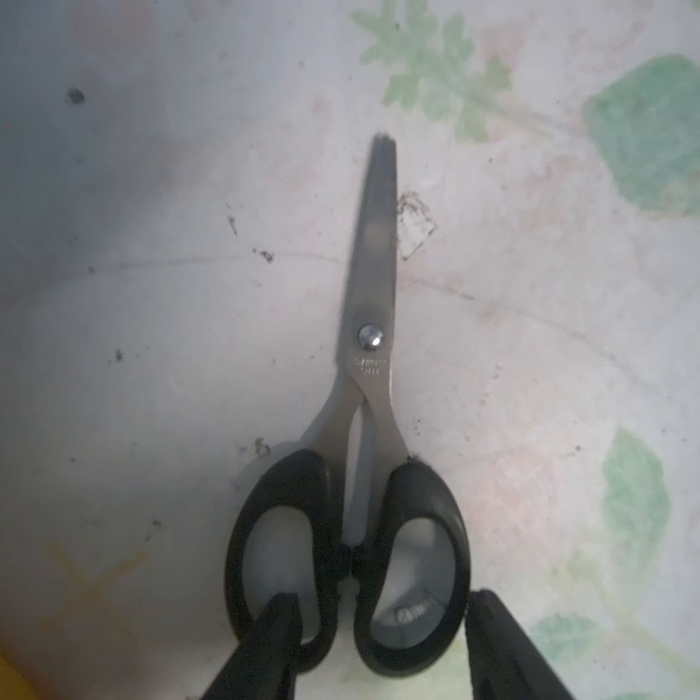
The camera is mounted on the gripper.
Aligning the fingers with the longer scissors near x=303, y=482, as seen in the wrist camera, takes a vertical move of 25 mm up.
In the left-right direction, the longer scissors near x=303, y=482 is displaced from the claw by 19 mm left.
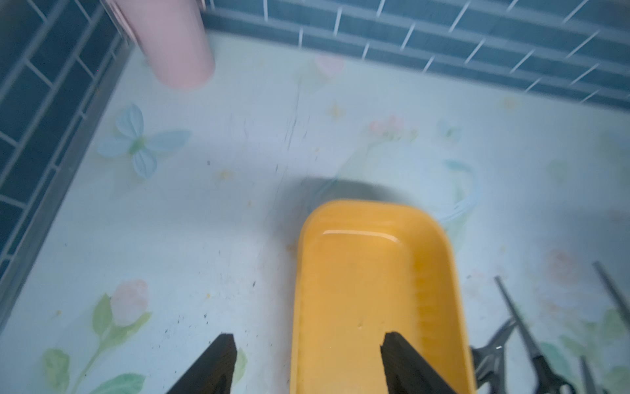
Aligning the fingers with the pink case near x=162, y=25, as seen in the wrist camera, takes a vertical move of 156 mm up.
In the left-right direction, the pink case near x=162, y=25 is displaced from the claw by 177 mm left.
